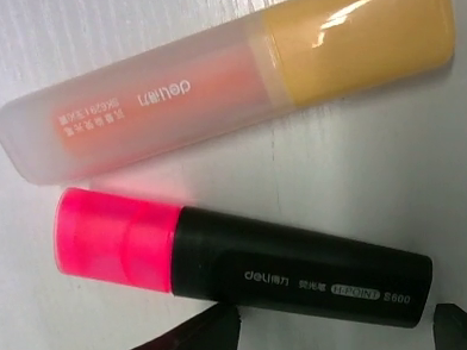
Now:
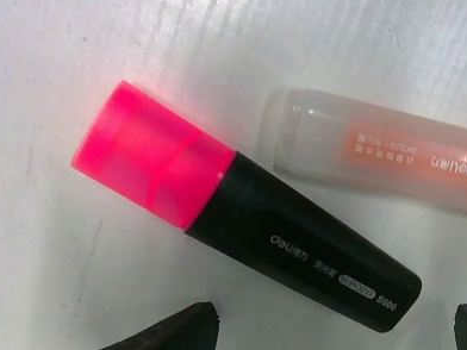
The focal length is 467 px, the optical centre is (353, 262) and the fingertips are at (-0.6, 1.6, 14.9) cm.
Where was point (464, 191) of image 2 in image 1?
[195, 113]
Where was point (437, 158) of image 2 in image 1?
[143, 95]
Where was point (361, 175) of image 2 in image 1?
[89, 156]
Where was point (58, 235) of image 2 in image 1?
out of view
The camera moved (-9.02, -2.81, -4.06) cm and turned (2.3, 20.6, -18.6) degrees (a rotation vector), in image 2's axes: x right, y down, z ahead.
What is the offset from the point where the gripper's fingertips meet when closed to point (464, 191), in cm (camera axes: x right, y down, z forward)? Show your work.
Match in image 1: (195, 113)
Lens distortion: small
Without the rotation = (195, 113) rotated by (-2.3, -20.6, 18.6) degrees = (49, 27)
Parallax in x = 49 - 464 = -415 px
Pixels from centre = 49 - 353 = -304 px
Depth = (focal length * move right - pixels from centre * move ahead) / parallax = (467 * (-9.02) - (-304) * (-4.06)) / (-415) = (-4212.34 - 1234.24) / (-415) = -5446.58 / (-415) = 13.1 cm
Right of the camera = (x - centre x) * depth / focal length = (464 - 353) * 13.1 / 467 = 3.1 cm
Down from the camera = (y - centre y) * depth / focal length = (191 - 262) * 13.1 / 467 = -2.0 cm
From the fingertips = (right, down, depth) - fingertips = (3.1, -2.0, 13.1) - (-0.6, 1.6, 14.9) = (3.7, -3.6, -1.8) cm
If I closed now, would that point be between the fingertips? no
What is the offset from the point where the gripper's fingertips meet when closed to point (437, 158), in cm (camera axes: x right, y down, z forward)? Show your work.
Match in image 1: (143, 95)
Lens distortion: small
Without the rotation = (143, 95) rotated by (-2.3, -20.6, 18.6) degrees = (-13, -24)
Parallax in x = -13 - 437 = -450 px
Pixels from centre = -13 - 353 = -366 px
Depth = (focal length * move right - pixels from centre * move ahead) / parallax = (467 * (-9.02) - (-366) * (-4.06)) / (-450) = (-4212.34 - 1485.96) / (-450) = -5698.3 / (-450) = 12.7 cm
Right of the camera = (x - centre x) * depth / focal length = (437 - 353) * 12.7 / 467 = 2.3 cm
Down from the camera = (y - centre y) * depth / focal length = (158 - 262) * 12.7 / 467 = -2.8 cm
From the fingertips = (right, down, depth) - fingertips = (2.3, -2.8, 12.7) - (-0.6, 1.6, 14.9) = (2.9, -4.4, -2.2) cm
If I closed now, would that point be between the fingertips? no
